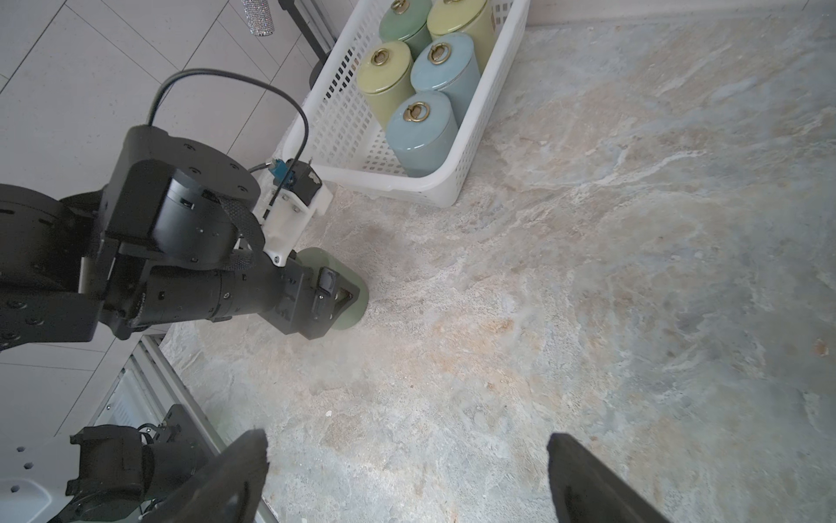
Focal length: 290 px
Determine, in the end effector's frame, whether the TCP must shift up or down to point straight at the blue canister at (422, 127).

Move up.

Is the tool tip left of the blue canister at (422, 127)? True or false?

true

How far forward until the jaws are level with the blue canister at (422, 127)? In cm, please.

30.6 cm more.

